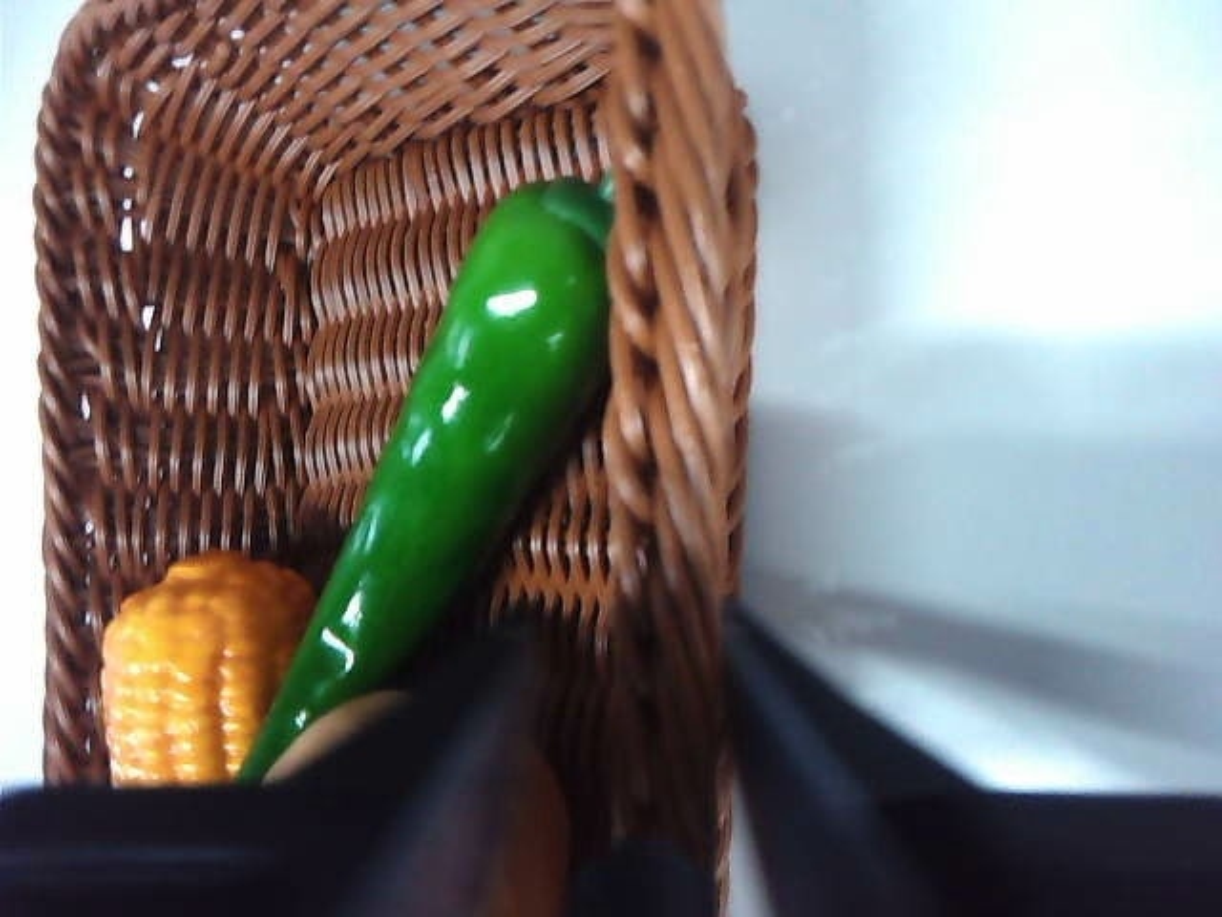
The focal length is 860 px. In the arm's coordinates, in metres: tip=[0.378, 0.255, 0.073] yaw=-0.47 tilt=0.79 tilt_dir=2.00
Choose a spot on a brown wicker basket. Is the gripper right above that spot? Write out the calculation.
Brown wicker basket: pixel (678, 287)
Spot straight below the gripper: (625, 622)
Error right in the picture ≈ 0.022 m
Error up in the picture ≈ 0.045 m
Picture right, in the arm's axes = (cos(yaw), sin(yaw)) = (cos(-0.47), sin(-0.47)) = (0.892, -0.453)
Picture up, in the arm's axes = (-sin(yaw), cos(yaw)) = (0.453, 0.892)
Move = error right × picture right + error up × picture up = 0.022 × (0.892, -0.453) + 0.045 × (0.453, 0.892) = (0.040, 0.030) m
Goal = tip + move = (0.378, 0.255) + (0.040, 0.030) = (0.418, 0.285) m
Distance to move = √(0.040² + 0.030²) = 0.050 m
Lined up (within 0.02 m)? 0.050 ≥ 0.02, so no
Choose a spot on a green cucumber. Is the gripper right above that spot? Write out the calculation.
Green cucumber: pixel (468, 440)
Spot straight below the gripper: (625, 622)
Error right in the picture ≈ -0.039 m
Error up in the picture ≈ 0.030 m
Picture right, in the arm's axes = (cos(yaw), sin(yaw)) = (cos(-0.47), sin(-0.47)) = (0.892, -0.453)
Picture up, in the arm's axes = (-sin(yaw), cos(yaw)) = (0.453, 0.892)
Move = error right × picture right + error up × picture up = -0.039 × (0.892, -0.453) + 0.030 × (0.453, 0.892) = (-0.021, 0.044) m
Goal = tip + move = (0.378, 0.255) + (-0.021, 0.044) = (0.357, 0.299) m
Distance to move = √((-0.021)² + 0.044²) = 0.049 m
Lined up (within 0.02 m)? 0.049 ≥ 0.02, so no
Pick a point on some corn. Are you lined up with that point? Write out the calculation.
Corn: pixel (201, 660)
Spot straight below the gripper: (625, 622)
Error right in the picture ≈ -0.114 m
Error up in the picture ≈ -0.016 m
Picture right, in the arm's axes = (cos(yaw), sin(yaw)) = (cos(-0.47), sin(-0.47)) = (0.892, -0.453)
Picture up, in the arm's axes = (-sin(yaw), cos(yaw)) = (0.453, 0.892)
Move = error right × picture right + error up × picture up = -0.114 × (0.892, -0.453) + (-0.016) × (0.453, 0.892) = (-0.109, 0.037) m
Goal = tip + move = (0.378, 0.255) + (-0.109, 0.037) = (0.269, 0.292) m
Distance to move = √((-0.109)² + 0.037²) = 0.115 m
Lined up (within 0.02 m)? 0.115 ≥ 0.02, so no
